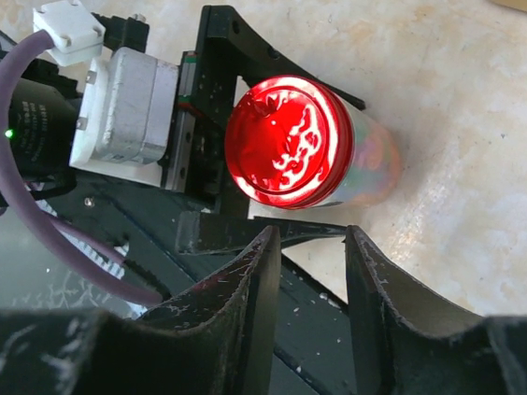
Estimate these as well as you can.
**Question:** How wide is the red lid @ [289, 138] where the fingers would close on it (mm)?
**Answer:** 63mm

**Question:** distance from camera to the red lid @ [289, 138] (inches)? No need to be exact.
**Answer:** 7in

